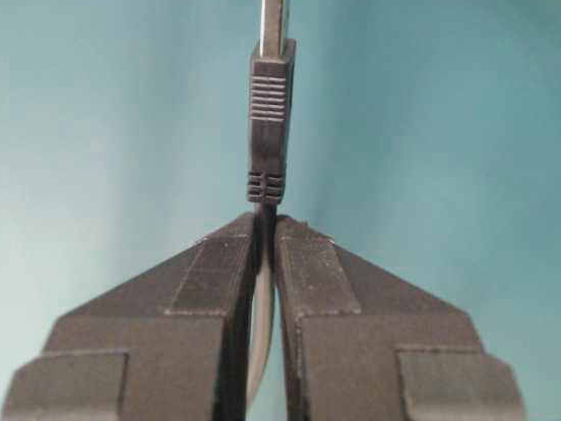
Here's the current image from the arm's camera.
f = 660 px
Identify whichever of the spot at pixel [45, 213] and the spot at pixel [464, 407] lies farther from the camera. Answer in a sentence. Between the spot at pixel [45, 213] and the spot at pixel [464, 407], the greater distance from the camera belongs to the spot at pixel [45, 213].
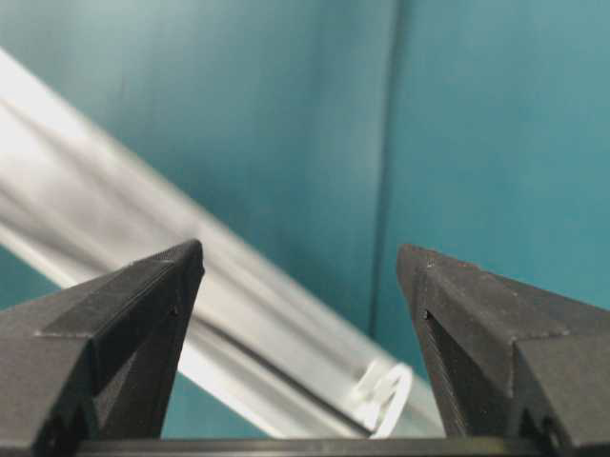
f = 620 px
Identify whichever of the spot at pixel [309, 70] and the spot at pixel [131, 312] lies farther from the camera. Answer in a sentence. Between the spot at pixel [309, 70] and the spot at pixel [131, 312], the greater distance from the camera belongs to the spot at pixel [309, 70].
